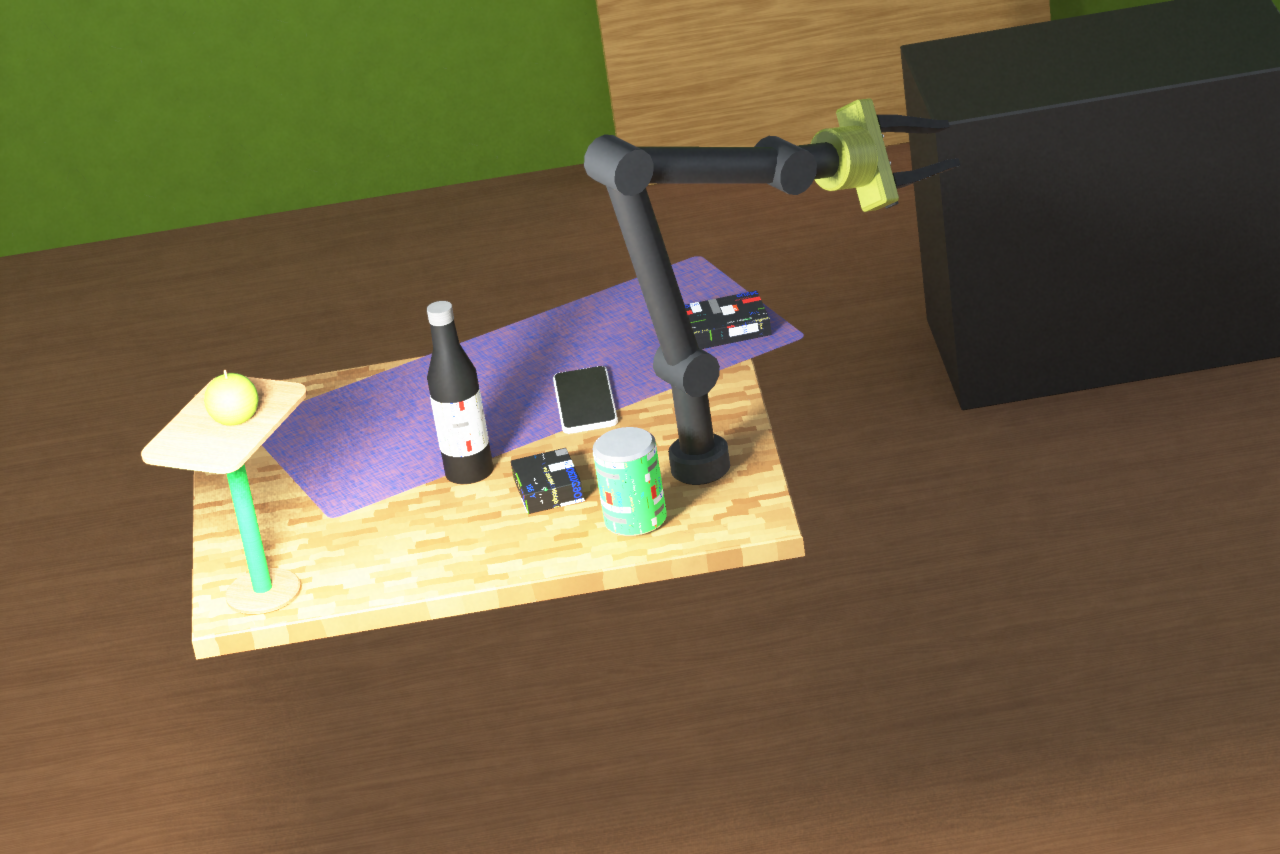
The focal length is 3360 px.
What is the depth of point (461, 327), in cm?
634.6
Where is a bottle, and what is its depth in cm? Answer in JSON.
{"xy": [456, 402], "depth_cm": 402.0}
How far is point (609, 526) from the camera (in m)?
3.94
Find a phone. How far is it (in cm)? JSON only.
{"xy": [585, 399], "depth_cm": 420.0}
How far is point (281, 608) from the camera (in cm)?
389.8
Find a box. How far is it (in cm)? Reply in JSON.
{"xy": [547, 480], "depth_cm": 401.0}
